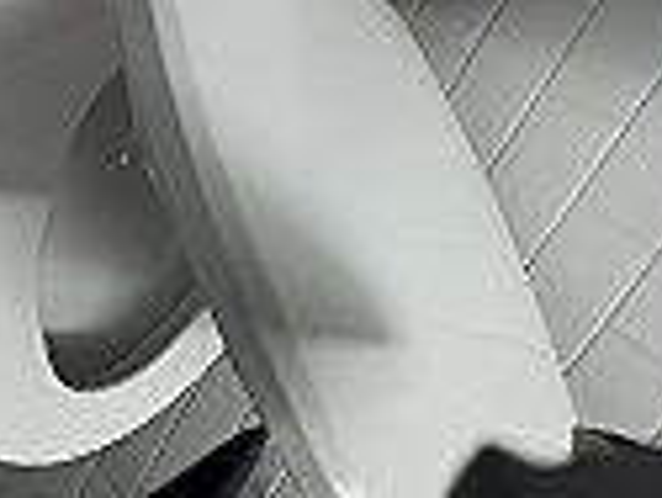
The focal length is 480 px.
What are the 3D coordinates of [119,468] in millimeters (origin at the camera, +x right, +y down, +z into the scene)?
(-283, 294, 621)

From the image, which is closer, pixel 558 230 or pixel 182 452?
pixel 558 230

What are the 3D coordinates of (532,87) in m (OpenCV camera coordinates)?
(0.195, -0.156, 0.465)

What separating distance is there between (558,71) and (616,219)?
0.15 metres

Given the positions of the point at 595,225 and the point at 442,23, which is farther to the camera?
the point at 442,23

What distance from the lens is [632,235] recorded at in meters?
0.42

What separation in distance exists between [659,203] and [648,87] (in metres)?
0.11

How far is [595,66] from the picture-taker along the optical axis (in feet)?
1.45

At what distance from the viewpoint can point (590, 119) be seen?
0.44 m

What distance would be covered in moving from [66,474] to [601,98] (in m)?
0.81

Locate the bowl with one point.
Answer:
[103,251]

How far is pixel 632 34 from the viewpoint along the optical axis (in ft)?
1.42

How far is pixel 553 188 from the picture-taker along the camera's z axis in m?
0.45

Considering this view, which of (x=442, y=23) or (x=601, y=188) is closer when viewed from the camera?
(x=601, y=188)

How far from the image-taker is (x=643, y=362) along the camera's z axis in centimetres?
41.0

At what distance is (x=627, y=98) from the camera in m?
0.43

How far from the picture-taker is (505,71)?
1.564 feet

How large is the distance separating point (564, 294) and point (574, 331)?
35 mm

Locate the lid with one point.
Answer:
(352, 267)
